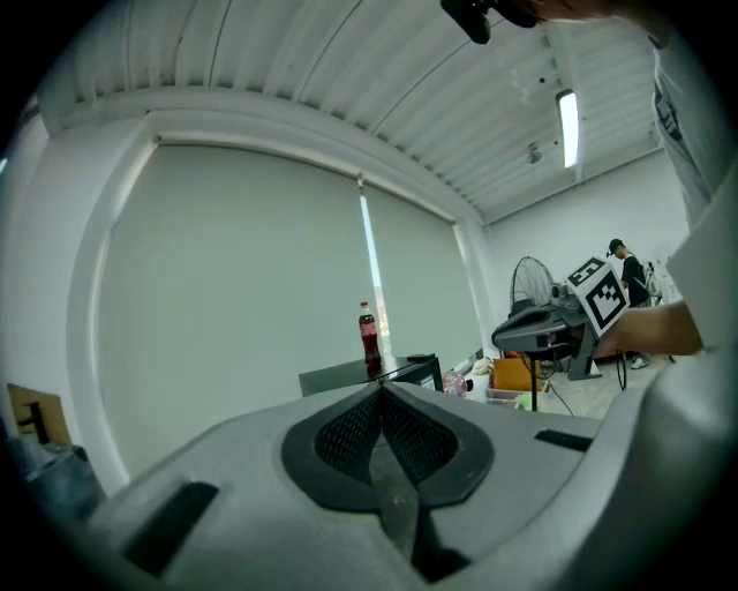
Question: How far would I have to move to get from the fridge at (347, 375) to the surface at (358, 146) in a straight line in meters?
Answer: ~1.76 meters

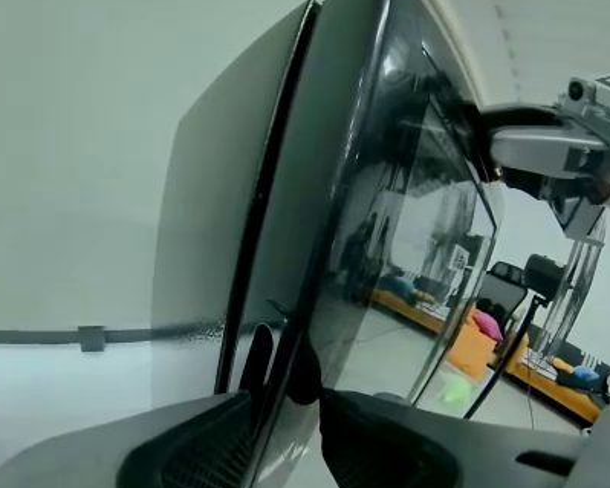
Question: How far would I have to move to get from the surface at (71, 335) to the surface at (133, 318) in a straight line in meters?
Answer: ~0.22 meters

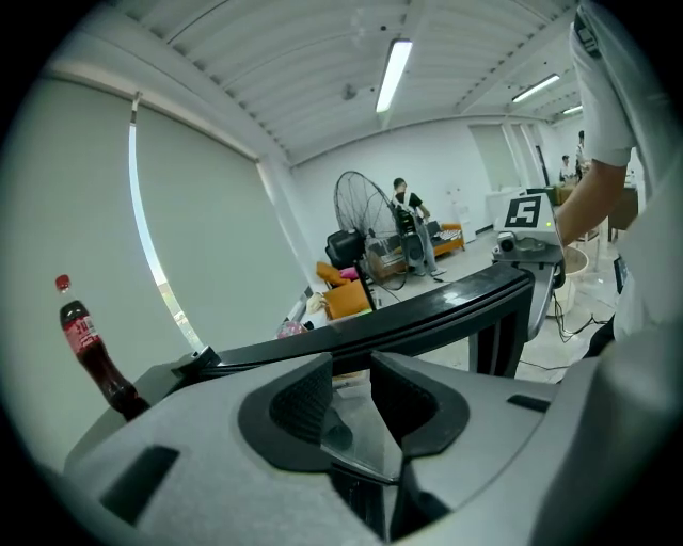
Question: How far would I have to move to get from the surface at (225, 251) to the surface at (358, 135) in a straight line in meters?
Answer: ~3.07 meters

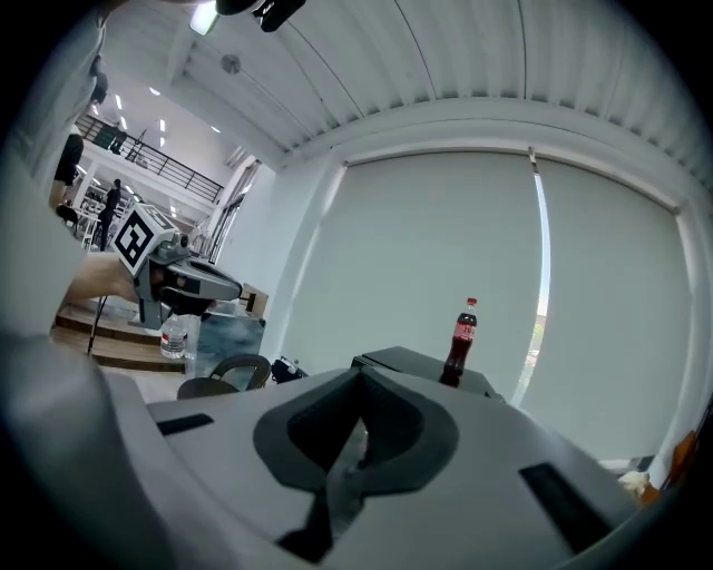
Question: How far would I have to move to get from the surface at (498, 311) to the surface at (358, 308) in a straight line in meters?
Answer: ~0.86 meters

